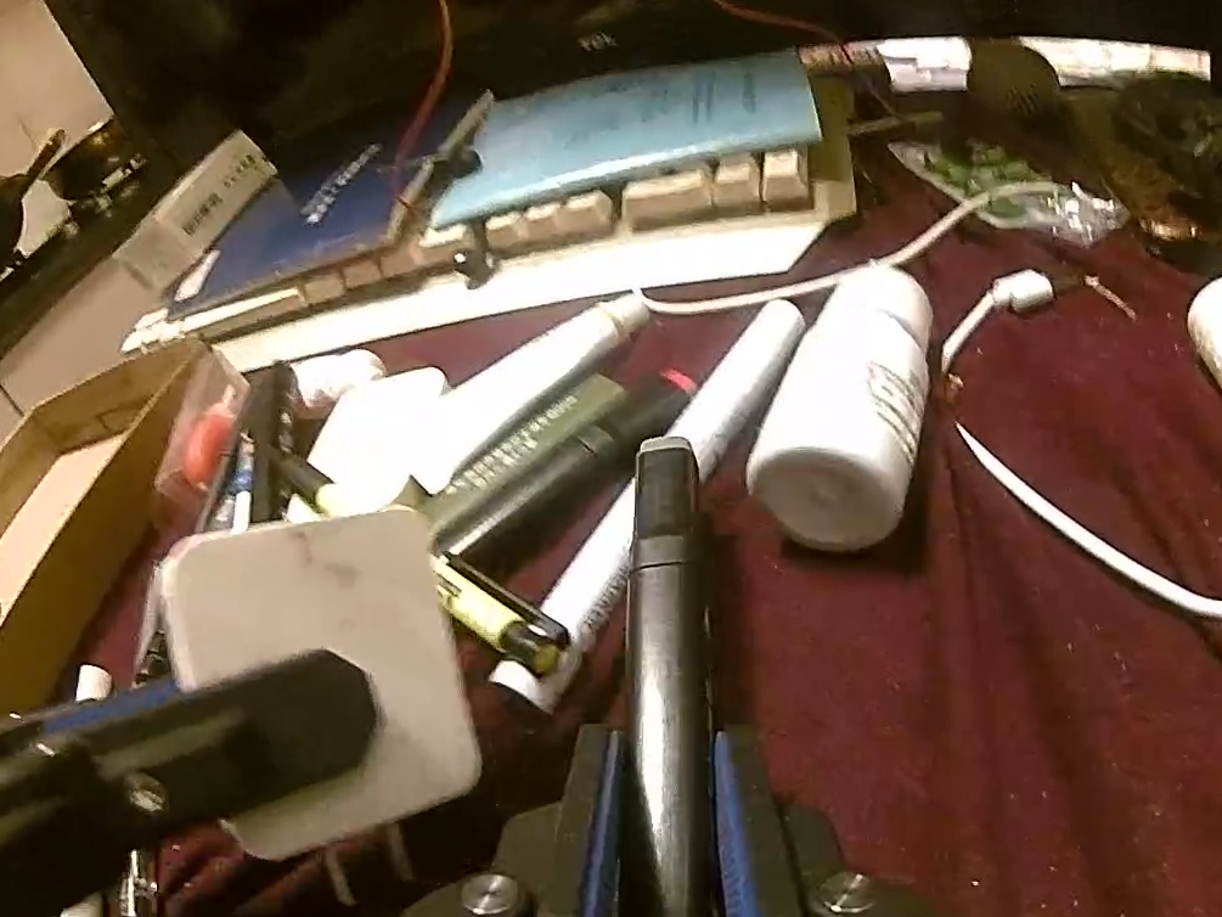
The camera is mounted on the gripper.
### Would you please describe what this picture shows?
A gripper holds a black marker-like object over a cluttered dark red cloth, with white bottles, pens, a cable, an open cardboard box and a keyboard with booklets on top of it around it.

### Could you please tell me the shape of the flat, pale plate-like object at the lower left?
It is a square with rounded corners.

### Depth of the keyboard at x=621, y=209 from the viewer (cm)?
About 29.0 cm.

### Tell me how wide the white bottle at x=849, y=414 is. [cm]
About 3.4 cm.

